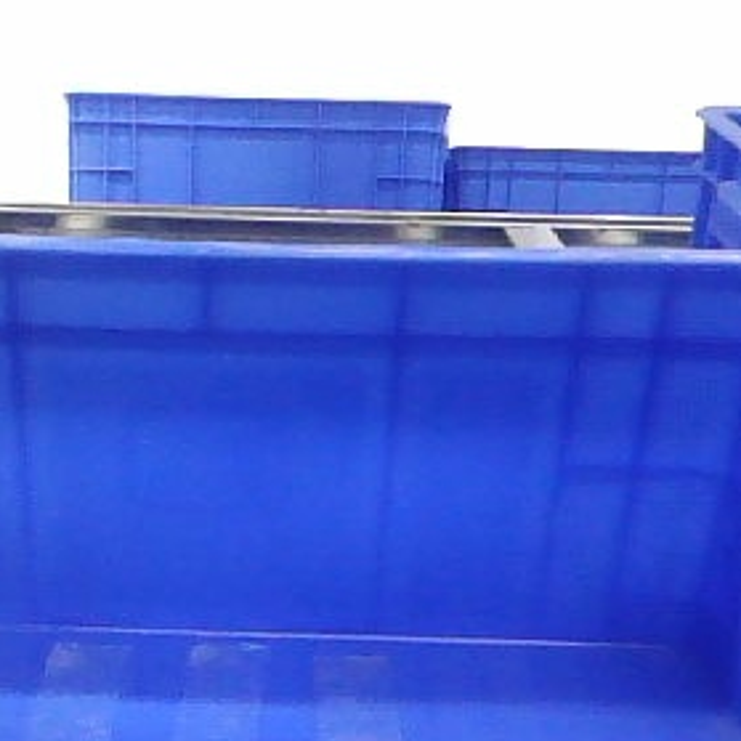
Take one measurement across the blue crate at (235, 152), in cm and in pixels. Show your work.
Physical size ≈ 38.2 cm
Opposite edges: (71, 146), (445, 158)
Apparent size = √((445 − 71)² + (158 − 146)²) = 374 px
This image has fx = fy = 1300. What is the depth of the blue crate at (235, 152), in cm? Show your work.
Distance = focal length × physical size / apparent size = 1300 × 38.2 / 374 = 132.8 cm
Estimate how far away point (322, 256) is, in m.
0.457
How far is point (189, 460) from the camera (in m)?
0.493
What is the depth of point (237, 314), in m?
0.466
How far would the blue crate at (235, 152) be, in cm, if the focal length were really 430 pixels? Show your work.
Distance = focal length × physical size / apparent size = 430 × 38.2 / 374 = 43.9 cm
